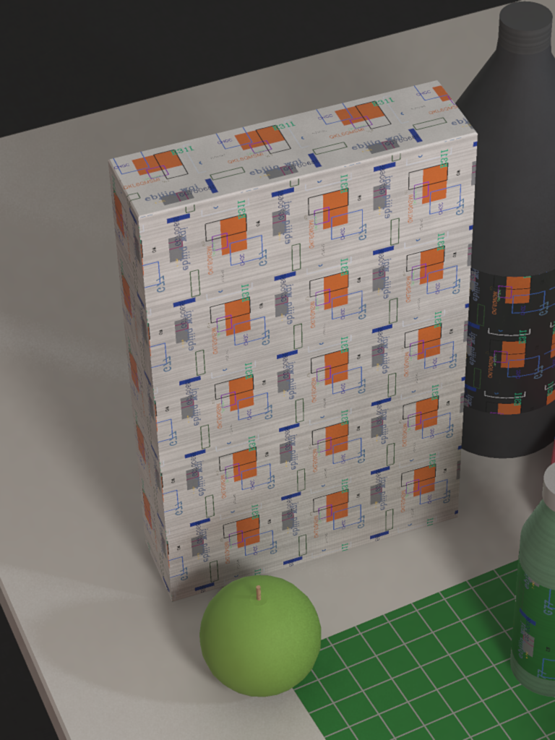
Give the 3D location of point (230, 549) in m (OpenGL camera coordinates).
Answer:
(-0.029, -0.108, -1.270)

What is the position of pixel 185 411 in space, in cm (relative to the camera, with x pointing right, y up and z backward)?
(-5.2, -2.3, -118.0)

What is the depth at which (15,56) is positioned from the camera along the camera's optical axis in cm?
277.4

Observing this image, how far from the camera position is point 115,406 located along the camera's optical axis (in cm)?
141.0

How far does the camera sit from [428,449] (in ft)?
4.182

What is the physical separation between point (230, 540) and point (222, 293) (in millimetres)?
196

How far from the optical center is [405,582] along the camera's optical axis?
1.290m

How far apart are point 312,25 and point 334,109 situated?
5.579 ft

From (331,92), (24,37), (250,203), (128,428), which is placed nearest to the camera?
(250,203)

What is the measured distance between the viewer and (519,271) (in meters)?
1.257

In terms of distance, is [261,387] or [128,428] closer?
[261,387]

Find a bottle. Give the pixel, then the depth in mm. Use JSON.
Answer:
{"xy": [512, 242], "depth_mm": 1242}

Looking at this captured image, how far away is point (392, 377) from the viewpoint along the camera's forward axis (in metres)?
1.222

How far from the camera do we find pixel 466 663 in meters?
1.242

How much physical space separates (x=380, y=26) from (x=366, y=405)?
5.413ft

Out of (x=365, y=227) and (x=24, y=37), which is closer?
(x=365, y=227)

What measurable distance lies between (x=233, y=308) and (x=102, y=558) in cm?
24.2

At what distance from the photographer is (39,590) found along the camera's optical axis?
129.2 centimetres
